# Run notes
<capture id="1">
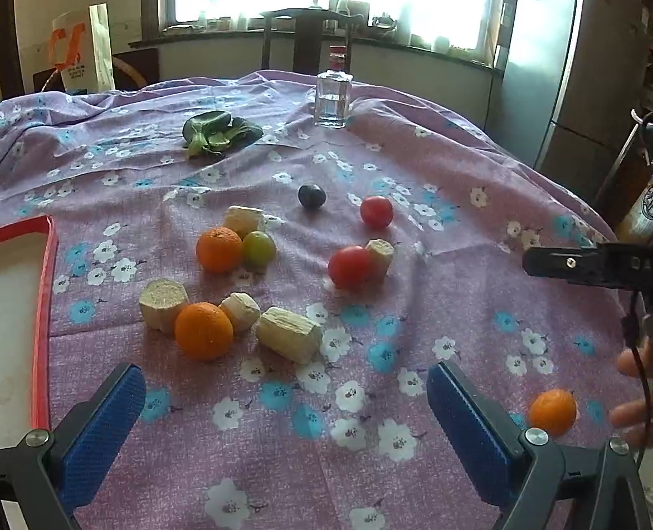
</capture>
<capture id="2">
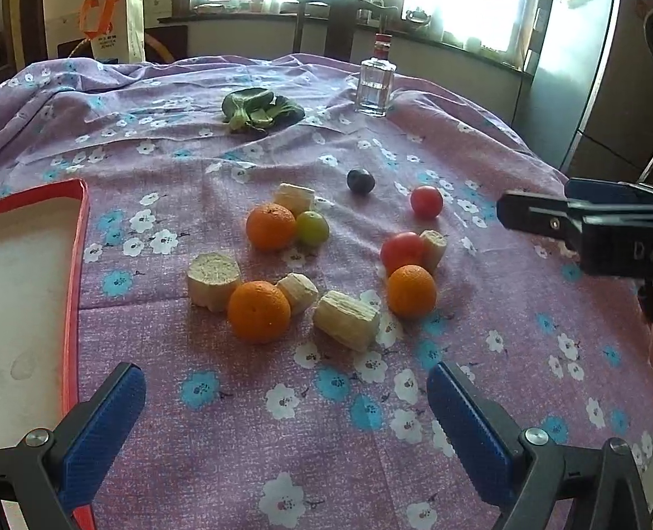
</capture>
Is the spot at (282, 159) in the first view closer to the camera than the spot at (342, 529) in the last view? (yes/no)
No
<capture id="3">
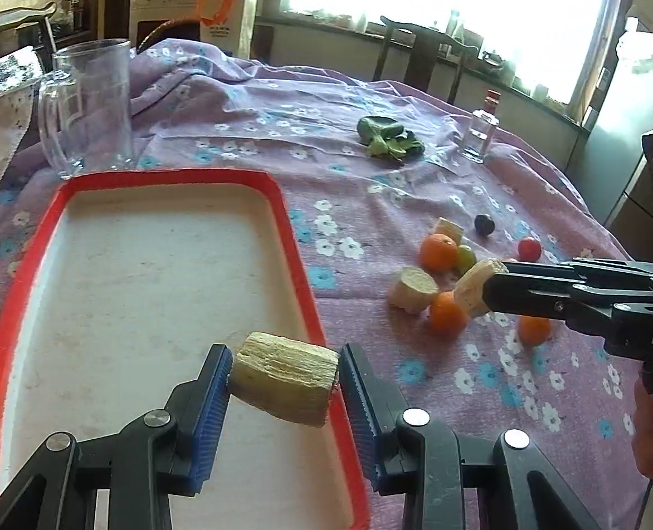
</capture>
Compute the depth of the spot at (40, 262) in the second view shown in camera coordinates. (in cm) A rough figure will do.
20 cm
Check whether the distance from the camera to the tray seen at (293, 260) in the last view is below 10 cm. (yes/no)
No
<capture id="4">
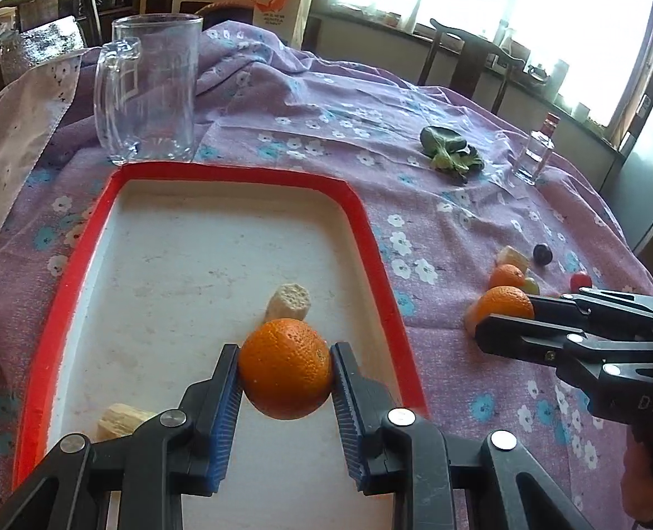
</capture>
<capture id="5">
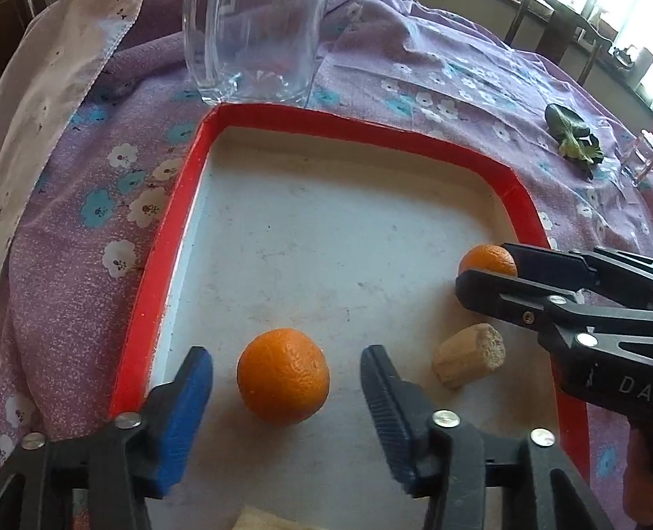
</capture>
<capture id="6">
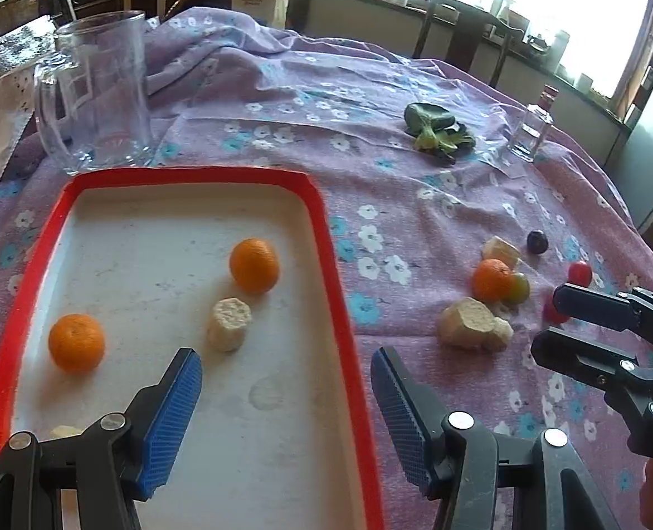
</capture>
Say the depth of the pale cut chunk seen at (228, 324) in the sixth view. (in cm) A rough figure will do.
18 cm
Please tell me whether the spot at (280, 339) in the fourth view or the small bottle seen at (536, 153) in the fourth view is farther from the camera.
The small bottle seen at (536, 153) in the fourth view
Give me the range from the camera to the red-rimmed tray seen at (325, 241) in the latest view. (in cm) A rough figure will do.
24 cm
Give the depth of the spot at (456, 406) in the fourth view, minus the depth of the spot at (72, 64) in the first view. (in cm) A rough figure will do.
-35 cm
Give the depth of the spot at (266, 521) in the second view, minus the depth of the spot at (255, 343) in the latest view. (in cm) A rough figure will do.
-8 cm
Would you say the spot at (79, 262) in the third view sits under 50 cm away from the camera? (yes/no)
Yes
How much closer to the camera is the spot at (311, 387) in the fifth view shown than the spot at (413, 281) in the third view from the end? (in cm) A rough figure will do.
18 cm
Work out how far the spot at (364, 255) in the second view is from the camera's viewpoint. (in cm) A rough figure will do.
27 cm
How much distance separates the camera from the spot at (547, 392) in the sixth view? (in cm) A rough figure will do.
22 cm
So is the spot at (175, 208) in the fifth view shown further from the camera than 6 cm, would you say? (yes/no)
Yes
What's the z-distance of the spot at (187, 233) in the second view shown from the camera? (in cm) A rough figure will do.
25 cm
